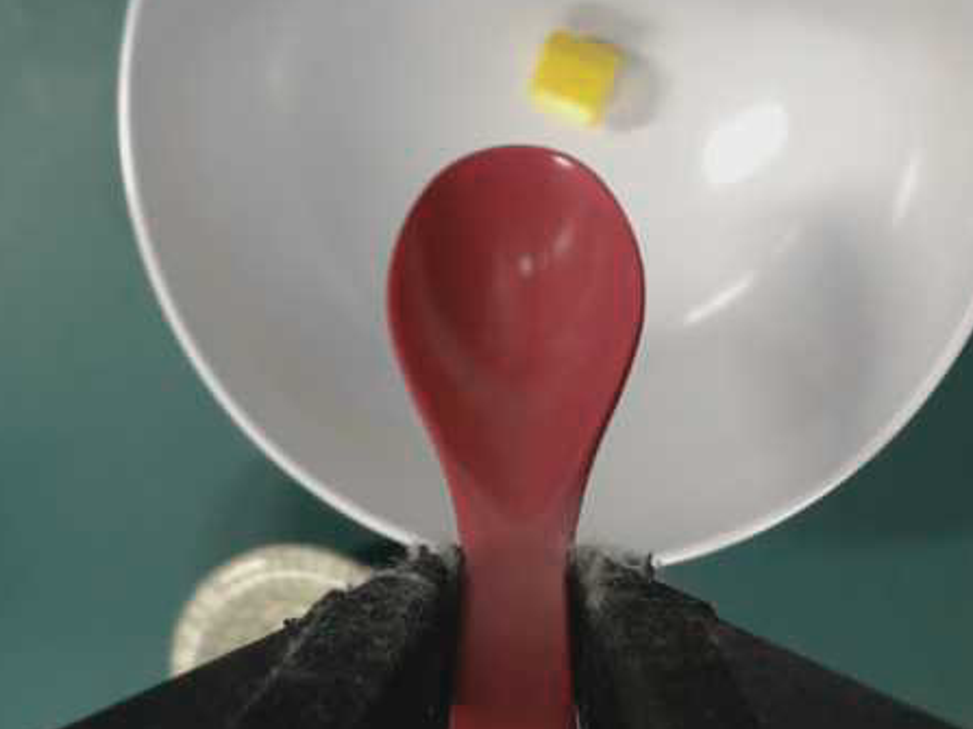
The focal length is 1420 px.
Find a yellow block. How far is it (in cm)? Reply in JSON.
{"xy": [577, 77], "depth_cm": 26.2}
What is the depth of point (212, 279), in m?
0.244
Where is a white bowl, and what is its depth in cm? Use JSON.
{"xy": [264, 366], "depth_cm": 24.6}
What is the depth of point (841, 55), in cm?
25.1
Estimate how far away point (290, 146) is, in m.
0.257
